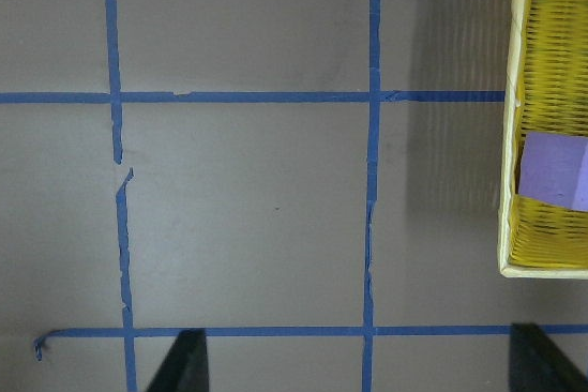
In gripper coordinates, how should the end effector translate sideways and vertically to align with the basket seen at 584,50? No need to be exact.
Right 23 cm, up 13 cm
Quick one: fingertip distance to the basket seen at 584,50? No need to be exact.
About 41 cm
